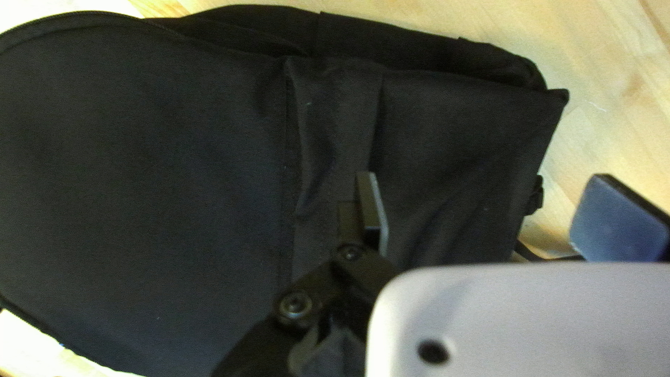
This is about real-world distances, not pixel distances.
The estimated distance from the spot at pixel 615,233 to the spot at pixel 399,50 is twenty-two centimetres.
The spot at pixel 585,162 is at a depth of thirty-six centimetres.
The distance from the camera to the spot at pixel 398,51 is thirty centimetres.
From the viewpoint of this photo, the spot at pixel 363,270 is ten centimetres away.
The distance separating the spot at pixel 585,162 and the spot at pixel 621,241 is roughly twenty-seven centimetres.
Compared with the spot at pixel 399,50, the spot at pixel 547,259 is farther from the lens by eight centimetres.
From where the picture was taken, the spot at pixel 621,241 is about thirteen centimetres away.
